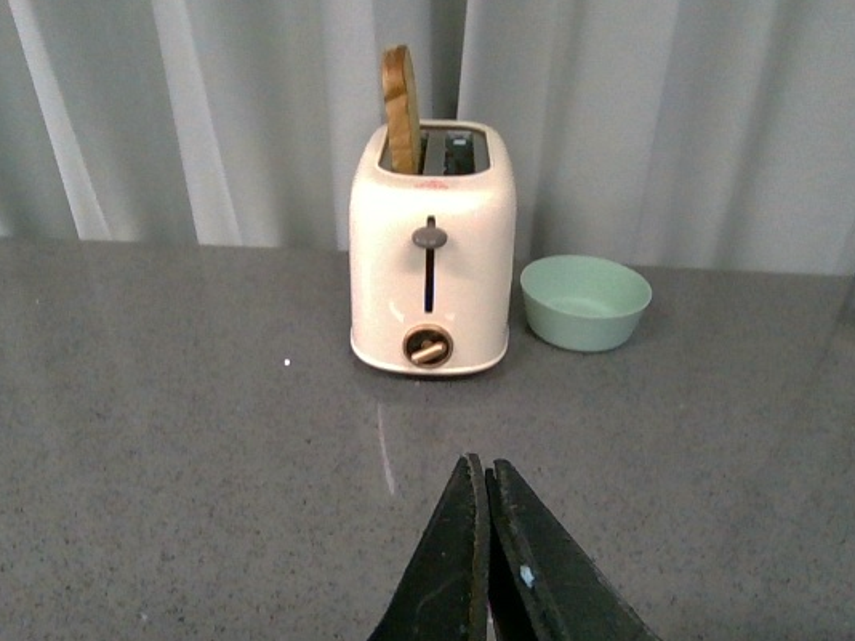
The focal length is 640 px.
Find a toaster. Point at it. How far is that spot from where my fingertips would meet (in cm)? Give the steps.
Where the fingertips would meet: at (478, 480), depth ≈ 10.2 cm
Toaster: at (431, 233), depth ≈ 43.9 cm
Forward = object depth − fingertip depth = 43.9 − 10.2 = 33.7 cm
Right of the fingertips ≈ -0.2 cm
Down from the fingertips ≈ -9.8 cm
Straight-line distance = √(forward² + right² + down²) = √(33.7² + (-0.2)² + (-9.8)²) = 35.1 cm
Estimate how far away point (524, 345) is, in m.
0.591
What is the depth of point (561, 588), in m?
0.069
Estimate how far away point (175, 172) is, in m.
0.738
